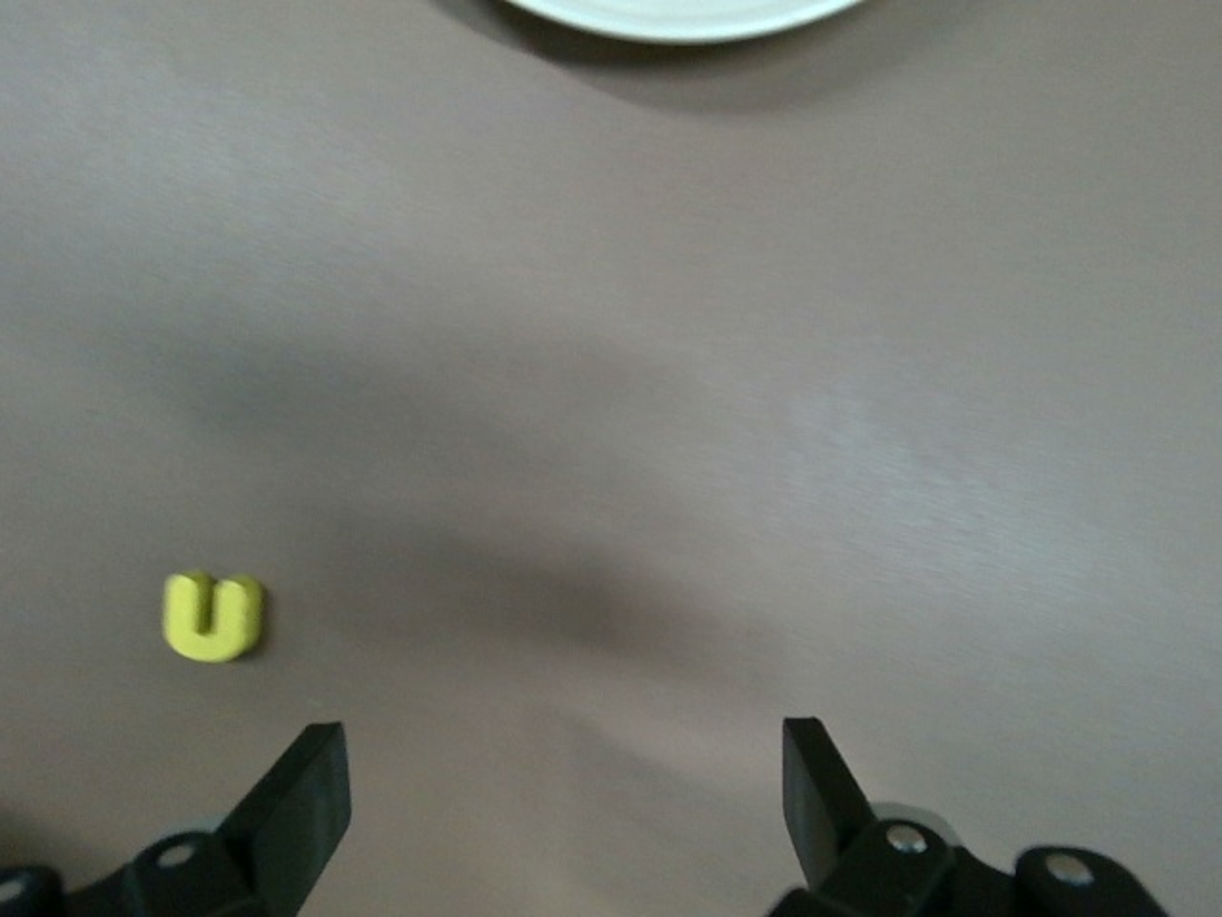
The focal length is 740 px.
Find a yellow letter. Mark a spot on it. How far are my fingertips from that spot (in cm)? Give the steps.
Where the fingertips would meet: at (566, 730), depth ≈ 16.4 cm
Yellow letter: at (210, 614), depth ≈ 21.4 cm
Forward = object depth - fingertip depth = 21.4 - 16.4 = 5.0 cm
Right of the fingertips ≈ -10.7 cm
Down from the fingertips ≈ -1.5 cm
Total distance = √(forward² + right² + down²) = √(5.0² + (-10.7)² + (-1.5)²) = 11.9 cm
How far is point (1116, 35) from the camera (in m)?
0.199
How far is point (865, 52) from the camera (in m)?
0.201
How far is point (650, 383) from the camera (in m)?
0.208
